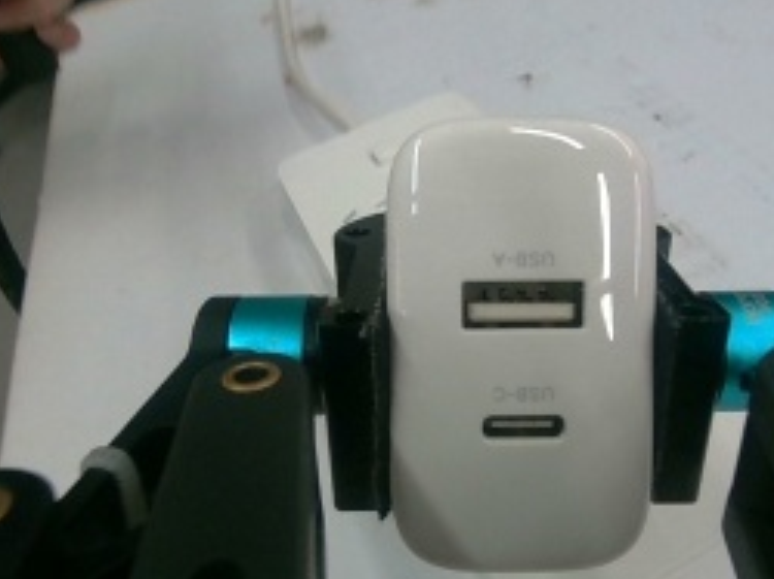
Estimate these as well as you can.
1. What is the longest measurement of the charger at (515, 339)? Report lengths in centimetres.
about 5.9 centimetres
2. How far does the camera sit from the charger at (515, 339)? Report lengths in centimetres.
about 8.9 centimetres
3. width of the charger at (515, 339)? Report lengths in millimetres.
about 34 millimetres
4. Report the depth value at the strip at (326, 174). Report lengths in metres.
about 0.268 metres
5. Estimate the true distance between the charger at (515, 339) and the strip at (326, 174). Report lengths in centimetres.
about 19.6 centimetres
